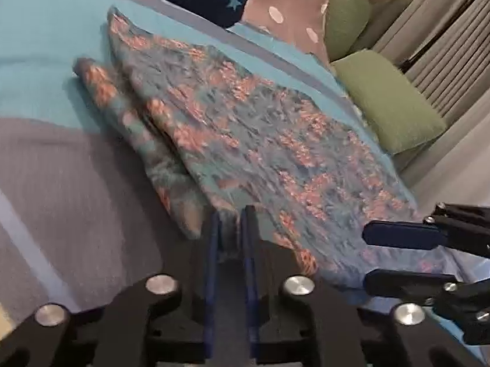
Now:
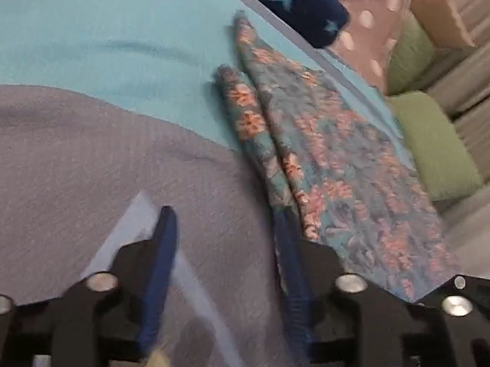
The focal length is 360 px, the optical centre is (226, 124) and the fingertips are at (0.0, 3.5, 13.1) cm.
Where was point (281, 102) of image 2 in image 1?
[150, 80]
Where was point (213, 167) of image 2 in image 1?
[65, 149]
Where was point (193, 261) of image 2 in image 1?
[36, 232]
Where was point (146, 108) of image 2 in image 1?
[6, 110]
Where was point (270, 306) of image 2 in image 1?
[123, 270]
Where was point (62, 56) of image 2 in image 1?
out of view
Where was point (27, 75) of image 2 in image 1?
out of view
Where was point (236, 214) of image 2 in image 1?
[83, 186]
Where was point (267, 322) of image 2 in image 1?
[114, 282]
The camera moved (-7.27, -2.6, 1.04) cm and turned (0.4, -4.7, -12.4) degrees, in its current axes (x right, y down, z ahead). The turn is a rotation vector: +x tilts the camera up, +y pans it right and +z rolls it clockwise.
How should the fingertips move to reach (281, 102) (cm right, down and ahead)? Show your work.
In image 1: (150, 80)
Lens distortion: small
Corrected for the turn = (150, 80) rotated by (-0.4, 4.7, 12.4) degrees = (191, 71)
Shift in x = 191 - 281 = -90 px
Pixels from centre = 191 - 226 = -35 px
Depth = (focal length · move right - pixels from centre · move ahead) / shift = (360 · (-7.27) - (-35) · 1.04) / (-90) = (-2617.2 - (-36.4)) / (-90) = -2580.8 / (-90) = 28.7 cm
Right of the camera = (x - centre x) · depth / focal length = (281 - 226) · 28.7 / 360 = 4.4 cm
Down from the camera = (y - centre y) · depth / focal length = (102 - 124) · 28.7 / 360 = -1.8 cm
From the fingertips = (right, down, depth) - fingertips = (4.4, -1.8, 28.7) - (0.0, 3.5, 13.1) = (4.4, -5.3, 15.6) cm
If I closed now, would that point be between the fingertips? no
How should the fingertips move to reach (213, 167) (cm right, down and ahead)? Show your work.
In image 1: (65, 149)
Lens distortion: too large to triangulate
Estimated depth ≈ 19.1 cm
Right of the camera = (x - centre x) · depth / focal length = (213 - 226) · 19.1 / 360 = -0.7 cm
Down from the camera = (y - centre y) · depth / focal length = (167 - 124) · 19.1 / 360 = 2.3 cm
From the fingertips = (right, down, depth) - fingertips = (-0.7, 2.3, 19.1) - (0.0, 3.5, 13.1) = (-0.7, -1.2, 6.0) cm
If I closed now, would that point be between the fingertips? no
